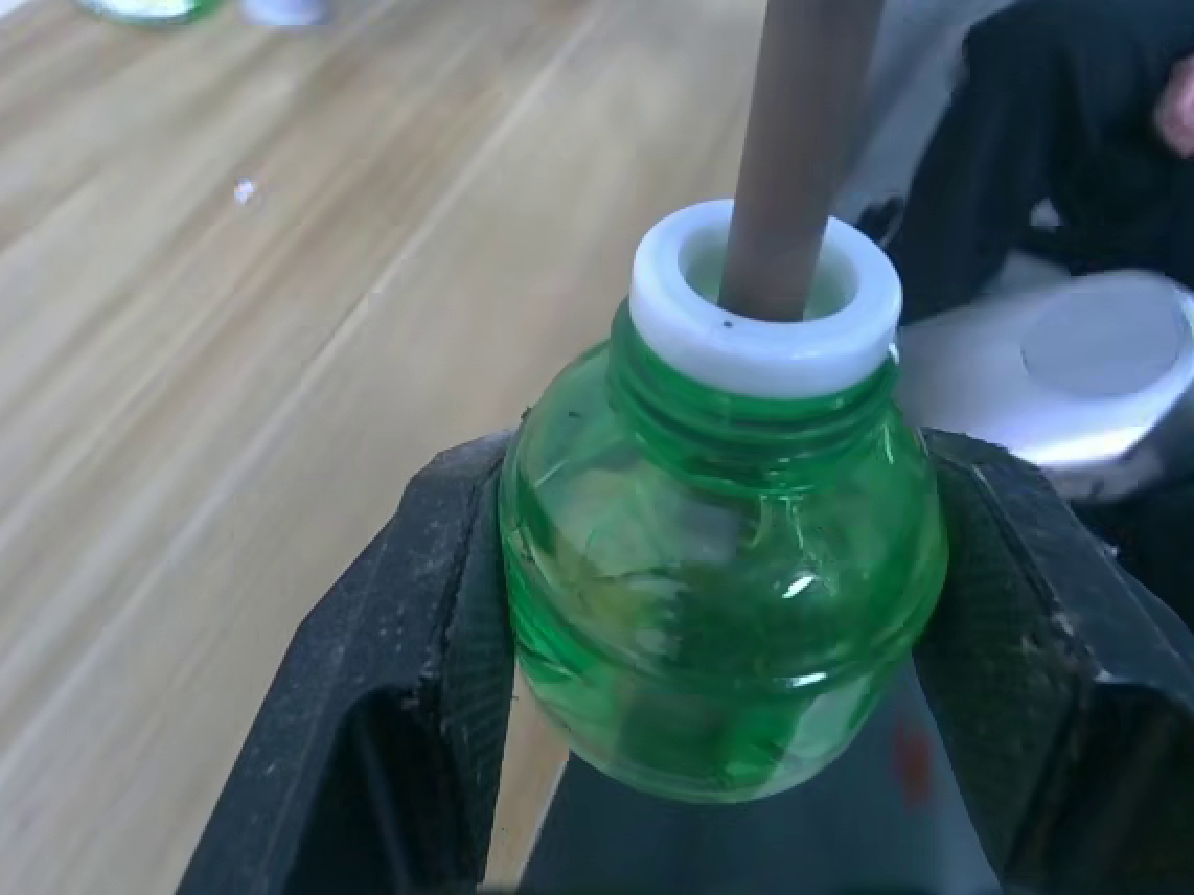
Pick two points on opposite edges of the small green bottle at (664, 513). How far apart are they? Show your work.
Physical size ≈ 4.0 cm
Edge pixels: (504, 543), (929, 464)
Size in the image = √((929 − 504)² + (543 − 464)²) = 432 px
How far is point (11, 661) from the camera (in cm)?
16.8
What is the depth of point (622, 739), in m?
0.077
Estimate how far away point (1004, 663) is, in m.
0.067
